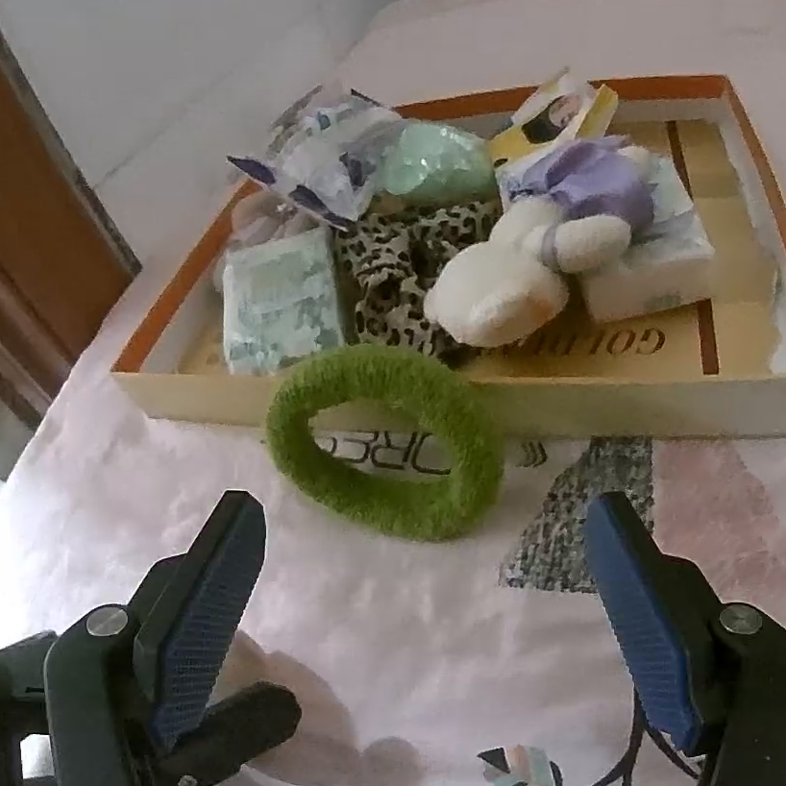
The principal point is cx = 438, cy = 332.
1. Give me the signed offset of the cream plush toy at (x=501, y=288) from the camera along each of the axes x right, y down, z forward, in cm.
2.4, -1.9, 19.5
